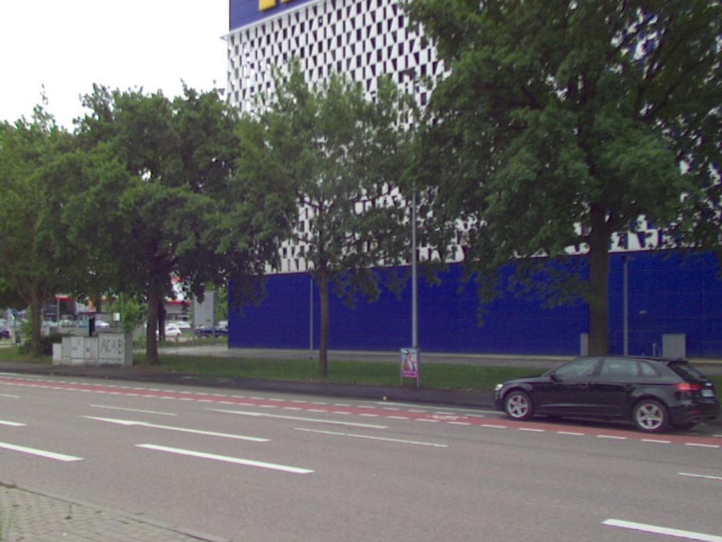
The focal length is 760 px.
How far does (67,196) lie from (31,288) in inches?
555

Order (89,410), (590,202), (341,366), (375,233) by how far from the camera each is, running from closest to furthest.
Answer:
1. (89,410)
2. (590,202)
3. (375,233)
4. (341,366)

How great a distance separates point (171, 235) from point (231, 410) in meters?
13.4

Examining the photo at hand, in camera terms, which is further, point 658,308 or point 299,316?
point 299,316

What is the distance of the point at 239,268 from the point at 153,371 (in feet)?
19.4

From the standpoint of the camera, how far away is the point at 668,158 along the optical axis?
1742 centimetres

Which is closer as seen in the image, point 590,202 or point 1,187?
point 590,202

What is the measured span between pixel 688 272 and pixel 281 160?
18.9 metres

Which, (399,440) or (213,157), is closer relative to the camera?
(399,440)

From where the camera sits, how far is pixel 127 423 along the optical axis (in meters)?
13.1

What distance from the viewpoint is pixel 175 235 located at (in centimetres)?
2812

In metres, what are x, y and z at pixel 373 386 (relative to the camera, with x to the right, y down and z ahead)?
(0.39, 3.85, 26.27)

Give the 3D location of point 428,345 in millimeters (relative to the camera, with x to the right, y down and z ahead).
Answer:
(3517, 3926, 41847)

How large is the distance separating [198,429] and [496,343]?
1125 inches

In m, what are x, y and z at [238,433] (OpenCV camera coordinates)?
(-2.00, 2.57, 12.24)

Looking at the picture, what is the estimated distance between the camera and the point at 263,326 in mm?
48775

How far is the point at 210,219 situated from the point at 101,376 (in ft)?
28.9

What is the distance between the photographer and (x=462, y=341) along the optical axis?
40.7m

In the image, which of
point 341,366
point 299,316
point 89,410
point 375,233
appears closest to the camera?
point 89,410

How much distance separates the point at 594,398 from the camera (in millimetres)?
15382

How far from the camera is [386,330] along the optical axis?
142ft

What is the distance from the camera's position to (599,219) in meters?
22.9

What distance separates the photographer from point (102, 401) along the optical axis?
1816cm
